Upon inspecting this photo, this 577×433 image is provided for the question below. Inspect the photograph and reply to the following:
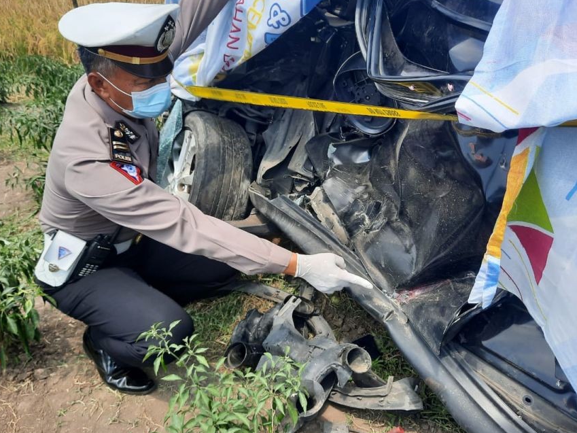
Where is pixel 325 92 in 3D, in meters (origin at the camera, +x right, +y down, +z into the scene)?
(0.20, -0.66, 2.78)

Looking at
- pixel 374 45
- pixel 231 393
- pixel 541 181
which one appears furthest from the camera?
pixel 374 45

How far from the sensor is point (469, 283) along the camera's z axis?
2.05 m

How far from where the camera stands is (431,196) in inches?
82.1

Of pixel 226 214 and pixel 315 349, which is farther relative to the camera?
pixel 226 214

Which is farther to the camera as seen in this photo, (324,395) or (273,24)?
(273,24)

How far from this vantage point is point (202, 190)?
2.88 m

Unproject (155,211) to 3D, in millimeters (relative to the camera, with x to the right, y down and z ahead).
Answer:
(-523, -22, 2047)

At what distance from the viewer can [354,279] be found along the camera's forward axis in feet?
6.90

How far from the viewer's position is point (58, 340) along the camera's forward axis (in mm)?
2624

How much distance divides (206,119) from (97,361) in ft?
4.68

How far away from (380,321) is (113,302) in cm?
114

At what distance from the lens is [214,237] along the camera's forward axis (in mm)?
2078

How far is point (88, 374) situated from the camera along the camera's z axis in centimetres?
245

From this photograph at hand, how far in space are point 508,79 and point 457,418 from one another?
1.13m

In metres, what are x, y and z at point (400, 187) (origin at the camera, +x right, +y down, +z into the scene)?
(0.48, -0.12, 2.21)

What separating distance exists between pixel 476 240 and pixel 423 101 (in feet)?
1.86

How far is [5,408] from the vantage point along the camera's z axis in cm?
225

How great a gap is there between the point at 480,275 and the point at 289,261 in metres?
0.78

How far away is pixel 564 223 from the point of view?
1.42 m

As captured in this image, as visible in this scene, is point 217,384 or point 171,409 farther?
point 217,384

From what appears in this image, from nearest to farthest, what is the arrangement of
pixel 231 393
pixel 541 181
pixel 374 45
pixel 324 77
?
pixel 541 181 → pixel 231 393 → pixel 374 45 → pixel 324 77

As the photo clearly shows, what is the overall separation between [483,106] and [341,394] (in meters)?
1.31
